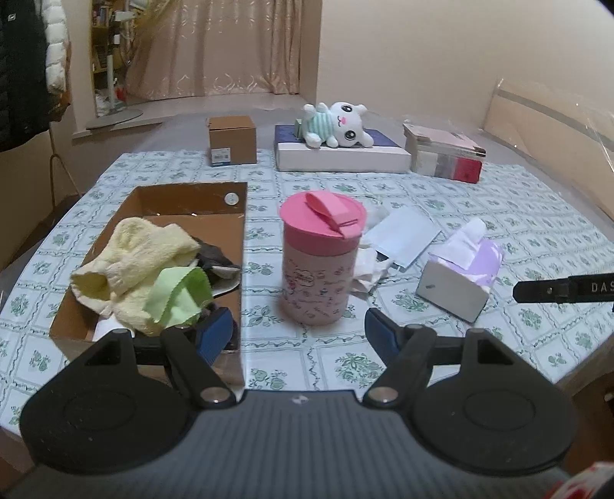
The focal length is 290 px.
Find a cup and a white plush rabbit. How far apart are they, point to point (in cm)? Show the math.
Cup: at (321, 257), depth: about 28.2 cm
White plush rabbit: at (338, 125), depth: about 67.2 cm
Offset across the image: about 31.9 cm
Depth offset = 67.2 - 28.2 = 39.0 cm
Total distance = sqrt(offset across the image^2 + depth offset^2) = sqrt(31.9^2 + 39.0^2) = 50.4 cm
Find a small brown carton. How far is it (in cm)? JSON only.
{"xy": [232, 140], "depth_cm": 69.1}
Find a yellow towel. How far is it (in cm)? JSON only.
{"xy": [134, 253], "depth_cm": 28.1}
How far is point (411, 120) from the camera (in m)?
1.389
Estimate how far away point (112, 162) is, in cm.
141.6
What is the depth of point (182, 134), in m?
0.963
